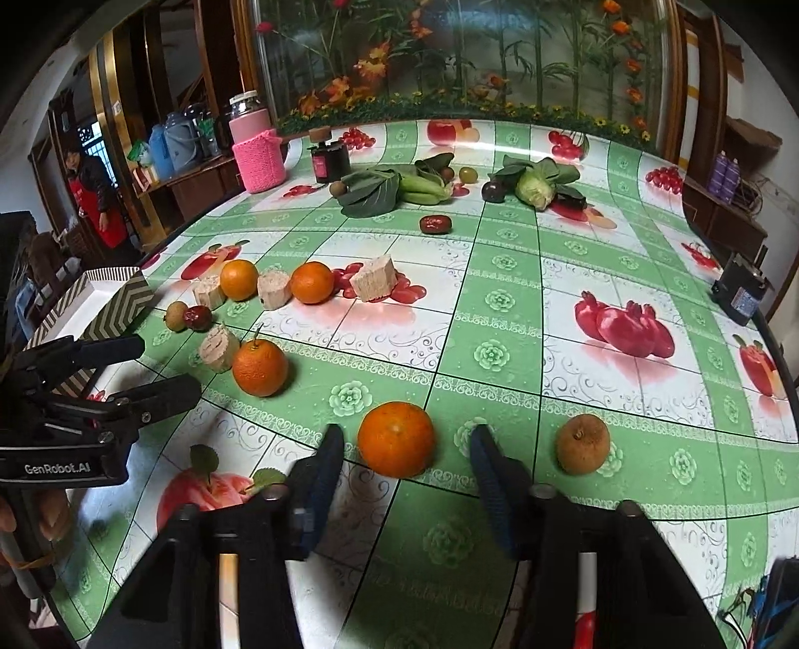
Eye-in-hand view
Operator: Edge to edge, how wide is the orange at pixel column 395, row 436?
A) 58 mm
B) 32 mm
Robot: B
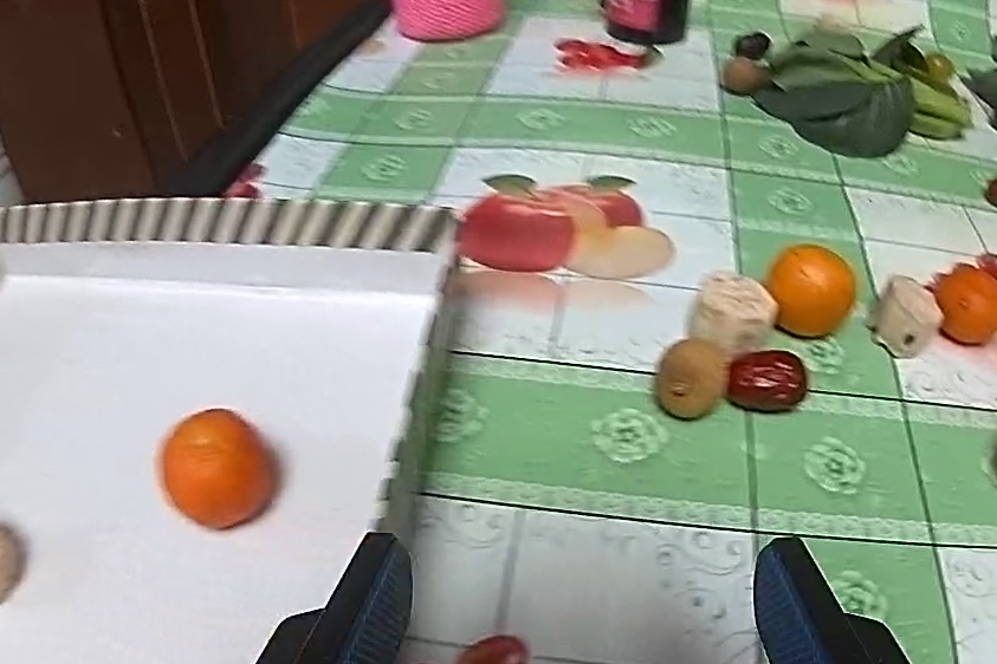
Operator: Edge to edge, how wide is the small round brown fruit at pixel column 691, row 377?
A) 22 mm
B) 33 mm
Robot: A
